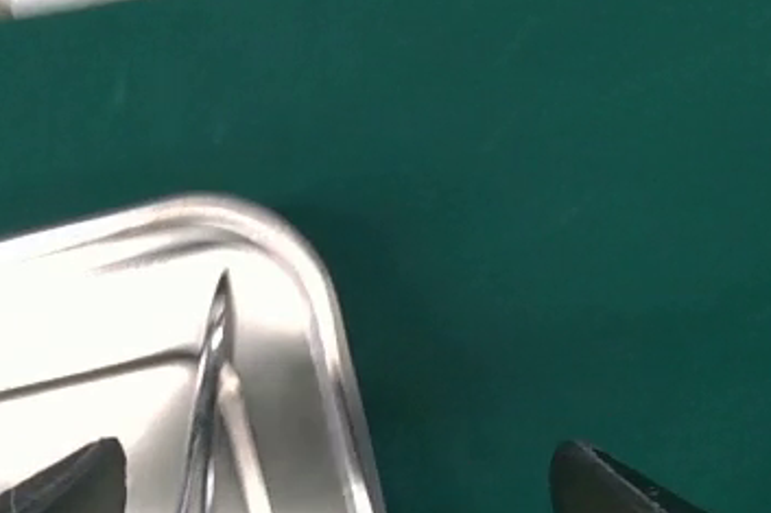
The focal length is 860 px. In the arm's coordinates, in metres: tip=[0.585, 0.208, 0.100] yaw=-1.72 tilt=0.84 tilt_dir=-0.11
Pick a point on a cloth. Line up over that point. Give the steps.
Cloth: pixel (649, 184)
Where the gripper would land: (353, 419)
Gap right in the image ~ 0.077 m
Gap up in the image ~ 0.061 m
Image right, in the arm's axes = (cos(yaw), sin(yaw)) = (cos(-1.72), sin(-1.72)) = (-0.149, -0.989)
Image up, in the arm's axes = (-sin(yaw), cos(yaw)) = (0.989, -0.149)
Move = gap right * image right + gap up * image up = 0.077 * (-0.149, -0.989) + 0.061 * (0.989, -0.149) = (0.049, -0.085) m
New position = tip + move = (0.585, 0.208) + (0.049, -0.085) = (0.634, 0.123) m
Length of the move = sqrt(0.049**2 + (-0.085)**2) = 0.098 m
Lined up to begin with (within 0.02 m)? 0.098 >= 0.02, so no
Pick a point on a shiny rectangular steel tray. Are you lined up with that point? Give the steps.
Shiny rectangular steel tray: pixel (81, 313)
Where the gripper would land: (353, 419)
Gap right in the image ~ -0.072 m
Gap up in the image ~ 0.028 m
Image right, in the arm's axes = (cos(yaw), sin(yaw)) = (cos(-1.72), sin(-1.72)) = (-0.149, -0.989)
Image up, in the arm's axes = (-sin(yaw), cos(yaw)) = (0.989, -0.149)
Move = gap right * image right + gap up * image up = -0.072 * (-0.149, -0.989) + 0.028 * (0.989, -0.149) = (0.038, 0.067) m
New position = tip + move = (0.585, 0.208) + (0.038, 0.067) = (0.623, 0.275) m
Length of the move = sqrt(0.038**2 + 0.067**2) = 0.077 m
Lined up (within 0.02 m)? 0.077 >= 0.02, so no
